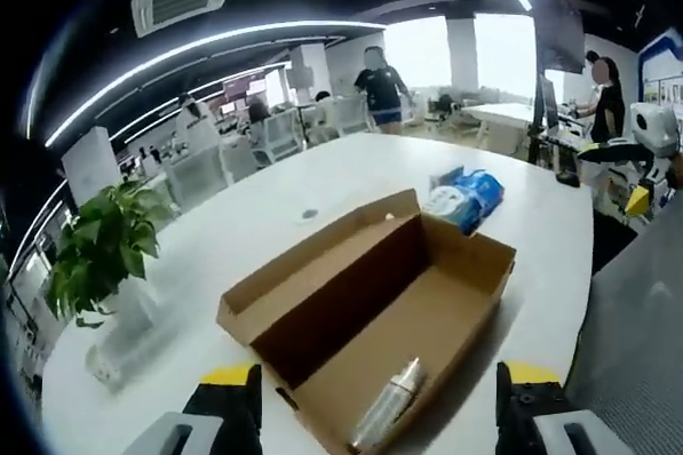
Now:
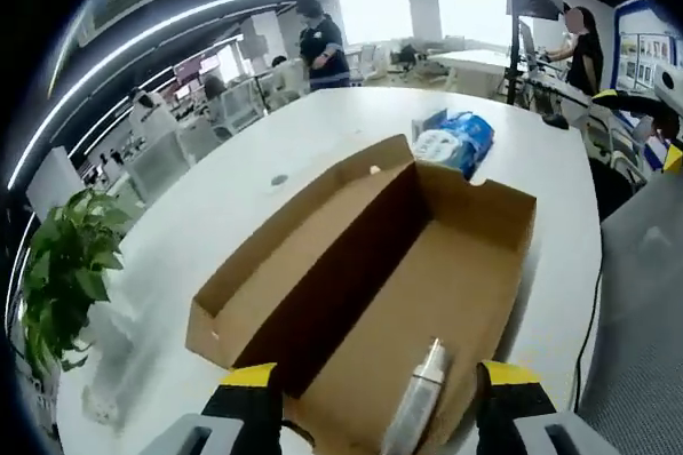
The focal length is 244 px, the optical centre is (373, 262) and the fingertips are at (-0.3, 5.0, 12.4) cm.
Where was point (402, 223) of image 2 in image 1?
[404, 264]
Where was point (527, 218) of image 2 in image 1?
[506, 267]
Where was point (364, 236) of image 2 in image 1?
[369, 269]
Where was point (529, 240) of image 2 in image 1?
[504, 286]
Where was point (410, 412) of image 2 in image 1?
[383, 410]
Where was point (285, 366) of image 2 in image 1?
[290, 359]
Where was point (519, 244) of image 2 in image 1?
[496, 288]
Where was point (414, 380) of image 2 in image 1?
[391, 386]
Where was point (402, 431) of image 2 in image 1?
[372, 423]
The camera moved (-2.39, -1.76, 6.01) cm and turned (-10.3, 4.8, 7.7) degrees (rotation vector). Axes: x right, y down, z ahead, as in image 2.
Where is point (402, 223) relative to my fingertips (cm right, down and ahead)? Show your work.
In image 1: (404, 264)
Lens distortion: small
Corrected for the turn = (404, 264) rotated by (10.3, -4.8, -7.7) degrees = (381, 217)
Shift in x = 381 − 402 = -21 px
Pixels from centre = 381 − 373 = 8 px
Depth = (focal length × move right − pixels from centre × move ahead) ÷ shift = (244 × (-2.39) − 8 × 6.01) ÷ (-21) = (-583.16 − 48.08) ÷ (-21) = -631.24 ÷ (-21) = 30.1 cm
Right of the camera = (x − centre x) × depth ÷ focal length = (402 − 373) × 30.1 ÷ 244 = 3.6 cm
Down from the camera = (y − centre y) × depth ÷ focal length = (223 − 262) × 30.1 ÷ 244 = -4.8 cm
From the fingertips = (right, down, depth) − fingertips = (3.6, -4.8, 30.1) − (-0.3, 5.0, 12.4) = (3.9, -9.8, 17.7) cm
If I closed now, would that point be between the fingertips? no
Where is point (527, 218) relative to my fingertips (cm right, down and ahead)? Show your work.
In image 1: (506, 267)
Lens distortion: too large to triangulate
Depth ≈ 22.3 cm
Right of the camera ≈ 16.8 cm
Down from the camera ≈ -4.7 cm
From the fingertips = (right, down, depth) − fingertips = (16.8, -4.7, 22.3) − (-0.3, 5.0, 12.4) = (17.1, -9.7, 9.9) cm
If I closed now, would that point be between the fingertips? no
